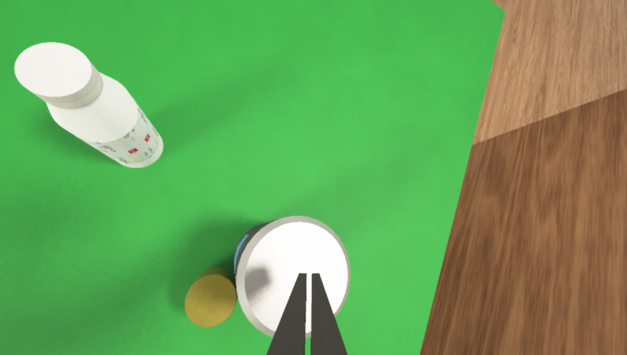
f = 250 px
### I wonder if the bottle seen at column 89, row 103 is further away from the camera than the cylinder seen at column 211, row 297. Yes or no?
no

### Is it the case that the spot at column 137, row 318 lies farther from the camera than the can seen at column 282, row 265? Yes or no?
yes

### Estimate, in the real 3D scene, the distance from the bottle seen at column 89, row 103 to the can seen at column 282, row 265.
roughly 13.8 centimeters

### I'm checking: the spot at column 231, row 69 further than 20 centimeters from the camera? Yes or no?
yes

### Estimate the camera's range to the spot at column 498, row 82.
It's roughly 153.8 centimeters from the lens.

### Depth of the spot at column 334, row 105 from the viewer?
31.1 centimeters, roughly.

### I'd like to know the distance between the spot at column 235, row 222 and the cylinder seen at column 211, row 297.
They're about 7.4 centimeters apart.

